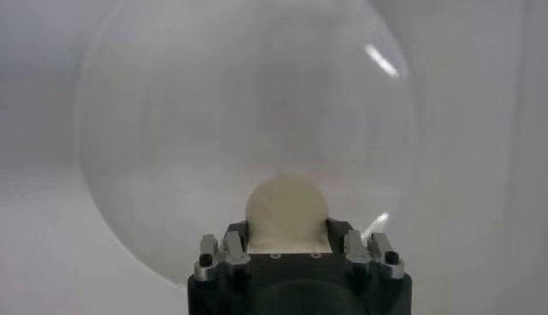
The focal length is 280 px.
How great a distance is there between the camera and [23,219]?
233mm

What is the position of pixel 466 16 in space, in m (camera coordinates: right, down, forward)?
(0.215, -0.164, 0.321)

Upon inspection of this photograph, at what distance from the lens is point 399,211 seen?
323mm

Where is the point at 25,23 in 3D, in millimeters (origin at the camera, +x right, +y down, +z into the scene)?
(-195, -106, 219)

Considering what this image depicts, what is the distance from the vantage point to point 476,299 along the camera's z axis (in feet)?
1.24

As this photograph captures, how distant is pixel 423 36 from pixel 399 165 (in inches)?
5.70

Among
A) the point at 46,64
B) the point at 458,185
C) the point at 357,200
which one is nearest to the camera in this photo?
the point at 46,64

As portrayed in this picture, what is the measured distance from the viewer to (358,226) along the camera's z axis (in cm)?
30.3

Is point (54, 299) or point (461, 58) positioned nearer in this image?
point (54, 299)

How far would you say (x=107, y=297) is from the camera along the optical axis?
25.4 centimetres

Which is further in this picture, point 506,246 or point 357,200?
point 506,246

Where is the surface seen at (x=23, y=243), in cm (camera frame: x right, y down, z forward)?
(-21.1, 6.9, 23.4)

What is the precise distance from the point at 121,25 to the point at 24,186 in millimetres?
153

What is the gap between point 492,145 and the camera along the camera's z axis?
0.35 metres

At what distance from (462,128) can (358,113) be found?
0.484 ft

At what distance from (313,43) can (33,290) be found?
330 mm

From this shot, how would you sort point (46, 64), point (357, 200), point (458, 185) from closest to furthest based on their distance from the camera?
point (46, 64) → point (357, 200) → point (458, 185)

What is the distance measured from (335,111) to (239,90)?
98 mm

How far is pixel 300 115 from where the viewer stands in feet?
0.92

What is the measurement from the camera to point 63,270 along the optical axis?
0.24 metres

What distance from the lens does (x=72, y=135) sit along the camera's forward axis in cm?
23.5

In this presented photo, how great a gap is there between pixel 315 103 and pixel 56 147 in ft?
0.76

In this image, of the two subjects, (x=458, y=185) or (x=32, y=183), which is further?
(x=458, y=185)
